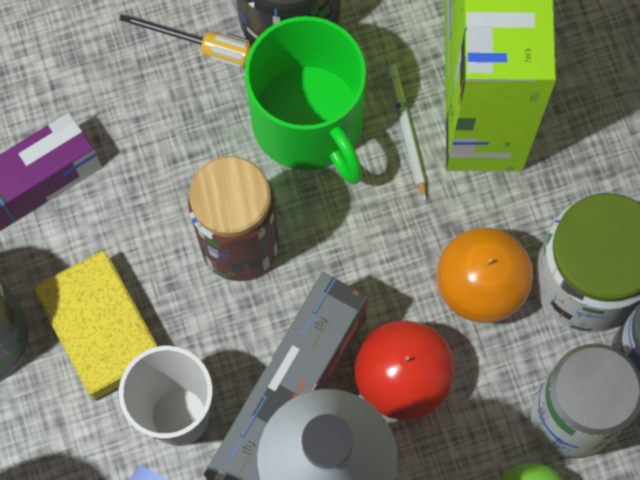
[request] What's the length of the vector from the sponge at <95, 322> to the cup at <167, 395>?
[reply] 80 mm.
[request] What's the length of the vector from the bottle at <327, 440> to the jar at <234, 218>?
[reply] 262 mm.
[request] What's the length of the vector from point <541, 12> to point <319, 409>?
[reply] 334 mm.
